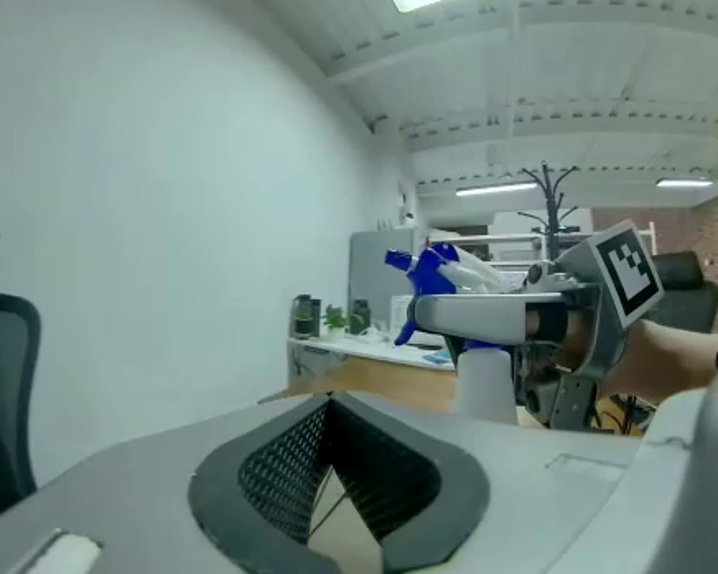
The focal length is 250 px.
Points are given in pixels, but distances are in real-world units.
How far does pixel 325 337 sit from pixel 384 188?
1.666m

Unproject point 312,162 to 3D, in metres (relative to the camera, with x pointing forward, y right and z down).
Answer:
(1.449, -0.285, -0.805)

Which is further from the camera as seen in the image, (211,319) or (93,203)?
(211,319)

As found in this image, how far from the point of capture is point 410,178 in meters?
2.897

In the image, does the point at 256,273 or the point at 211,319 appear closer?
the point at 211,319

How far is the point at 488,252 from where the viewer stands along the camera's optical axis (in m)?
4.043

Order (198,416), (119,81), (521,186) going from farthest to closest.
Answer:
(521,186), (198,416), (119,81)

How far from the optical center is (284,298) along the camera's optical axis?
1286 millimetres

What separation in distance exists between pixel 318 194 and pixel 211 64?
3.173ft

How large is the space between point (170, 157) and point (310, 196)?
877mm

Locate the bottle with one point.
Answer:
[489,382]

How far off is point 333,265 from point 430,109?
6.619 feet

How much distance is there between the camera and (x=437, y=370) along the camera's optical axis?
1.006 m

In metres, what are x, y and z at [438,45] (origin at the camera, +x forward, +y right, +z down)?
(1.235, 0.621, -1.608)

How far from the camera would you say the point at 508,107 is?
197.7 cm

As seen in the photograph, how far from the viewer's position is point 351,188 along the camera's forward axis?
1934mm

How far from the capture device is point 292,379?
1373mm

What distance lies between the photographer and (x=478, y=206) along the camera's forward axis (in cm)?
414.0
